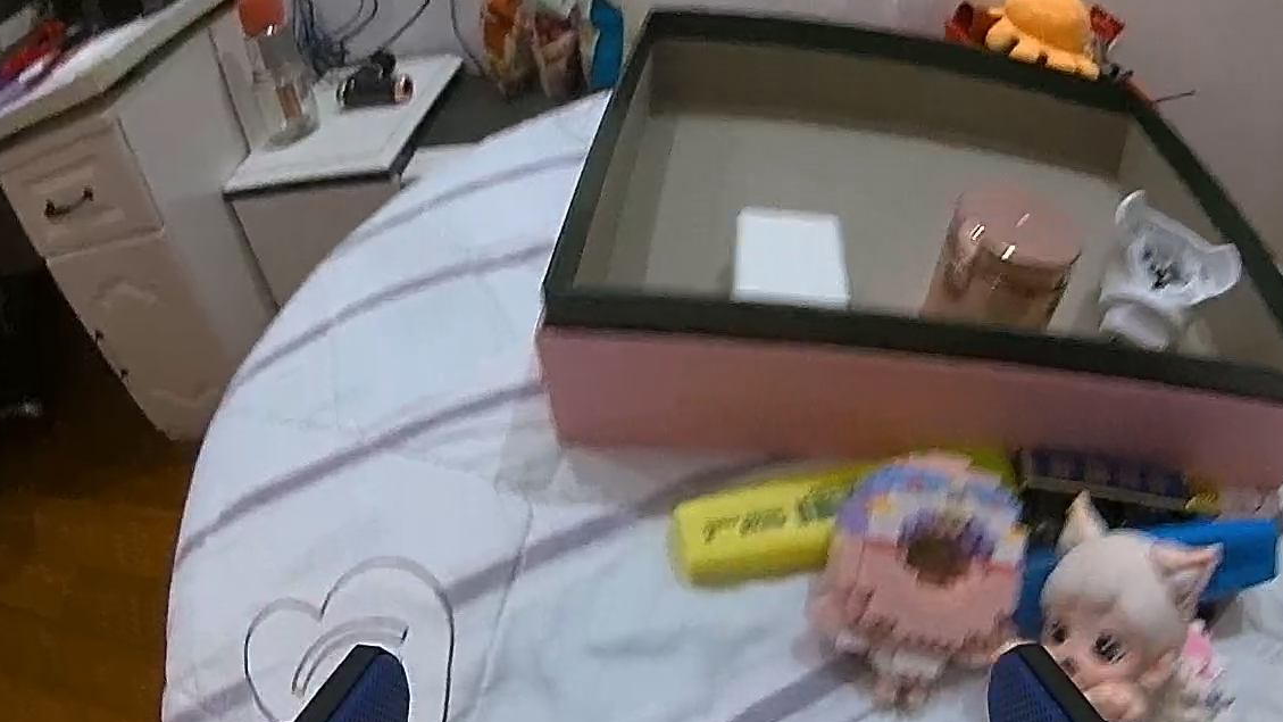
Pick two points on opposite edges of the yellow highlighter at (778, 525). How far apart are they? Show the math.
Actual size ~ 2.6 cm
Opposite edges: (770, 481), (787, 573)
Size in the image = sqrt((787 - 770)**2 + (573 - 481)**2) = 94 px
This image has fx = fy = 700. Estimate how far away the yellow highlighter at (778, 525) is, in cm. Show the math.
Depth = focal length * actual size / size in the image = 700 * 2.6 / 94 = 19.4 cm
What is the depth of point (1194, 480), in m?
0.197
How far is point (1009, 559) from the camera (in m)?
0.169
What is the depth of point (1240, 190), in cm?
117.3
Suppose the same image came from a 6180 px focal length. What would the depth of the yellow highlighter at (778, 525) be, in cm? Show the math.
Depth = focal length * actual size / size in the image = 6180 * 2.6 / 94 = 170.9 cm
